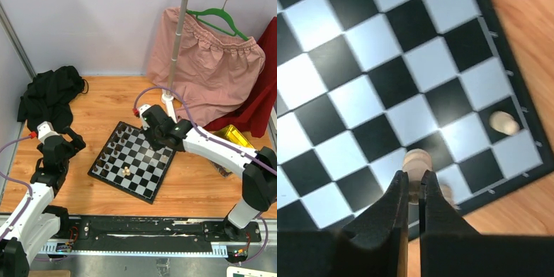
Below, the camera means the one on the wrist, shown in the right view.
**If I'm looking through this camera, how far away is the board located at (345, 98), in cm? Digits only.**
23.4

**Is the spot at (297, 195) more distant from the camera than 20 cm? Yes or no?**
yes

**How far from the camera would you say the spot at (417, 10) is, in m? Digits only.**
0.221

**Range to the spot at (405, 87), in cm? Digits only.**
23.3

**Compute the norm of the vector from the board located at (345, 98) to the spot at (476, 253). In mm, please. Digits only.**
215

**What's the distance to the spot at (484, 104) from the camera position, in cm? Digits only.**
23.7

